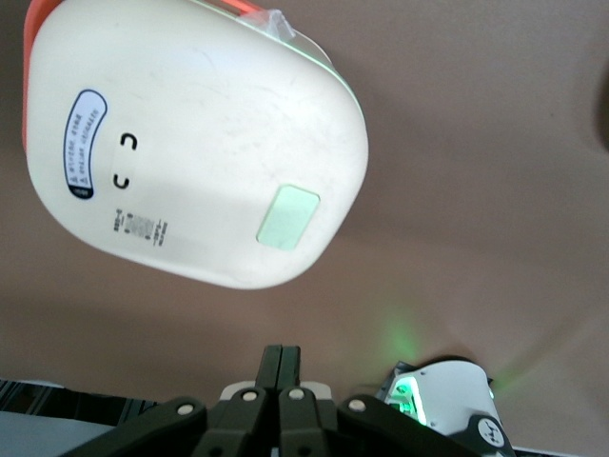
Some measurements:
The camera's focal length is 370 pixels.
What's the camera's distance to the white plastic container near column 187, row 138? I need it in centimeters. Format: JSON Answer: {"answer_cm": 18.8}
